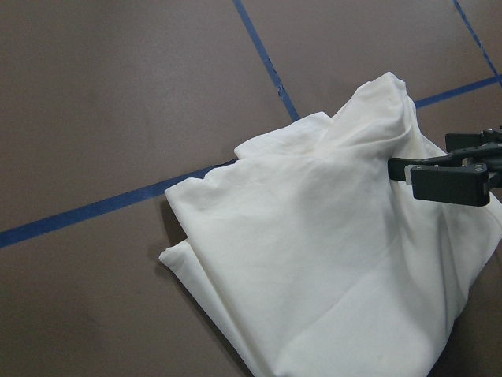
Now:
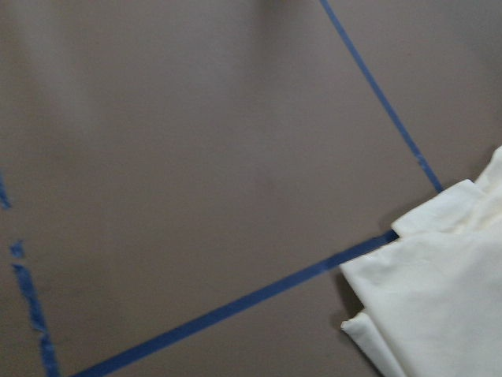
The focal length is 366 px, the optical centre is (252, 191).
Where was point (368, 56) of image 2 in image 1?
out of view
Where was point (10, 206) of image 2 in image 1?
out of view
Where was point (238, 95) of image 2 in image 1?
out of view
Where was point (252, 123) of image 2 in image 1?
out of view
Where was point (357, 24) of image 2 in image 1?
out of view
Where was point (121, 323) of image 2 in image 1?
out of view
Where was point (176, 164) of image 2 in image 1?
out of view
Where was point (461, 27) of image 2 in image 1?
out of view
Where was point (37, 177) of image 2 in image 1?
out of view
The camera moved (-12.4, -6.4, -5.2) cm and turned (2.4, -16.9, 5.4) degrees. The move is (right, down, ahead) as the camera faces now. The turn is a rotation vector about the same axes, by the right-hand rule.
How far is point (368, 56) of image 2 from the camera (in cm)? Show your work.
In image 1: out of view, so can't triangulate
Estimated depth: about 44.6 cm
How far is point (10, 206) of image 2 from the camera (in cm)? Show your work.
In image 1: out of view, so can't triangulate
Estimated depth: about 33.5 cm
